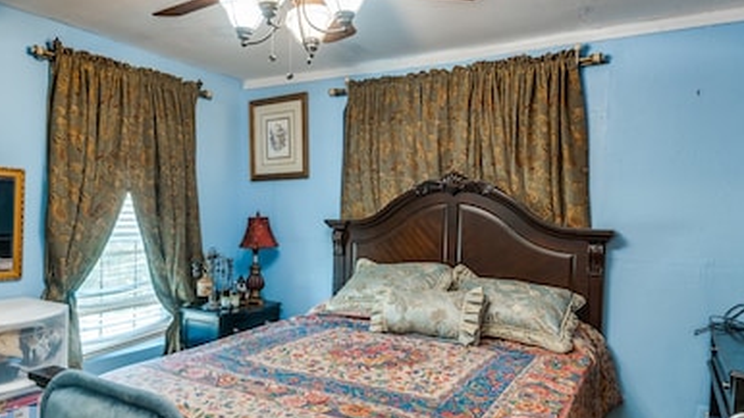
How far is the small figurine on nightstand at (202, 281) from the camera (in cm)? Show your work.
Edges: (204, 255), (207, 302)
Actual size ≈ 34.6 cm
Size in the image = √((207 - 204)² + (302 - 255)²) = 47 px
Focal length ≈ 530 px
Depth = focal length · actual size / size in the image = 530 · 34.6 / 47 = 390.2 cm
